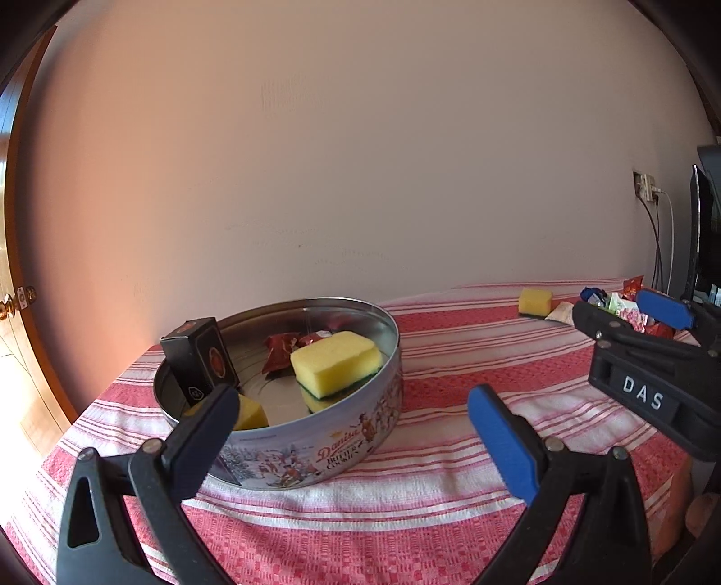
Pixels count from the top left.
1. Looking at this photo, what's the depth of the spot at <507, 162>, in m?
0.393
2. The spot at <178, 368> nearer to the lens than the tin at <315, 443>? Answer yes or no.
No
3. Tell me how far into the scene the spot at <222, 274> sits, measured from the camera. In m, please.
0.436
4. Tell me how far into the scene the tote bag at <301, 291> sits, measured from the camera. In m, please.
Not visible
